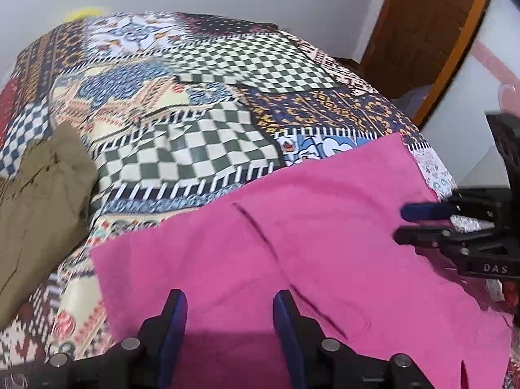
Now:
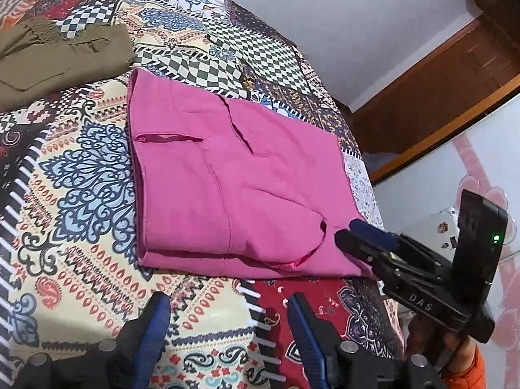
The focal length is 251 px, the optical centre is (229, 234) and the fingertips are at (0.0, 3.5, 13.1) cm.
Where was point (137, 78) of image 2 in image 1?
[103, 268]
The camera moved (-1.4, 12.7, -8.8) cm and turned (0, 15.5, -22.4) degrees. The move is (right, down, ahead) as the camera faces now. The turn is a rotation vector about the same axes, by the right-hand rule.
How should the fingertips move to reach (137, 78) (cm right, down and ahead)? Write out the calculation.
In image 1: (103, 268)
Lens distortion: noticeable, but triangulation still works here
Without the rotation = (103, 268) rotated by (0, -15.5, 22.4) degrees = (-1, 199)
Parallax in x = -1 - 137 = -138 px
Pixels from centre = -1 - 229 = -230 px
Depth = (focal length · move right - pixels from centre · move ahead) / parallax = (251 · (-1.4) - (-230) · (-8.8)) / (-138) = (-351.4 - 2024) / (-138) = -2375.4 / (-138) = 17.2 cm
Right of the camera ≈ -7.8 cm
Down from the camera ≈ -13.2 cm
From the fingertips = (right, down, depth) - fingertips = (-7.8, -13.2, 17.2) - (0.0, 3.5, 13.1) = (-7.8, -16.7, 4.1) cm
Between the fingers? no
